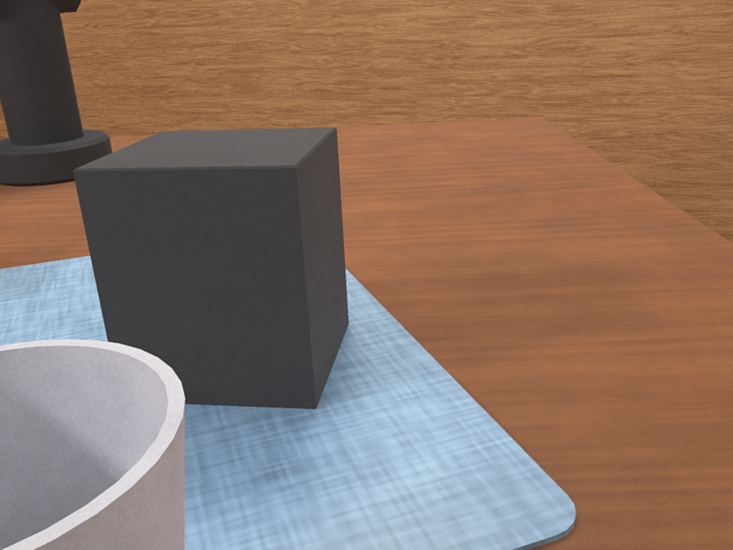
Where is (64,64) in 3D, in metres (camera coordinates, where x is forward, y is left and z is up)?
(0.670, 0.292, 0.203)

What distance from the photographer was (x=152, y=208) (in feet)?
0.816

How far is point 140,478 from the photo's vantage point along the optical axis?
0.356ft

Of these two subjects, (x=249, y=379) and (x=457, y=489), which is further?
(x=249, y=379)

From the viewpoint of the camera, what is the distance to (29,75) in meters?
0.648

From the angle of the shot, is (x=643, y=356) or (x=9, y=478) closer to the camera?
(x=9, y=478)

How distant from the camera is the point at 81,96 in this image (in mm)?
3411

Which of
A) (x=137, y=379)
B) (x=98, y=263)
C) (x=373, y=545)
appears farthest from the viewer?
(x=98, y=263)

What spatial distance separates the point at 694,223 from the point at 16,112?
1.961 ft

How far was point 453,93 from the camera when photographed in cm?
288.0

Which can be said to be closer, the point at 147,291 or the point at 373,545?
the point at 373,545

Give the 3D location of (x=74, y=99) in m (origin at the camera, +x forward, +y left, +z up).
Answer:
(0.687, 0.290, 0.174)

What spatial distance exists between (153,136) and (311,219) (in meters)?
0.095

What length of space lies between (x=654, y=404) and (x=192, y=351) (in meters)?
0.179

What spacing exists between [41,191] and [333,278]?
0.452 m

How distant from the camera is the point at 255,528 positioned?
21.1cm

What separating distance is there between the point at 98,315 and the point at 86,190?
0.134 m

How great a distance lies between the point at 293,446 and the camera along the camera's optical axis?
24.9 centimetres

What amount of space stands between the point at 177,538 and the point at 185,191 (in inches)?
5.61

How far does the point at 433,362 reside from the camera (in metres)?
0.302

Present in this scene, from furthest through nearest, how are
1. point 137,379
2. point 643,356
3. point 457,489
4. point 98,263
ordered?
point 643,356
point 98,263
point 457,489
point 137,379

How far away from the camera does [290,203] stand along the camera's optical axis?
240mm

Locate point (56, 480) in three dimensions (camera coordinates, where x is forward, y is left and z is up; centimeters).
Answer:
(16.1, 7.2, -4.7)
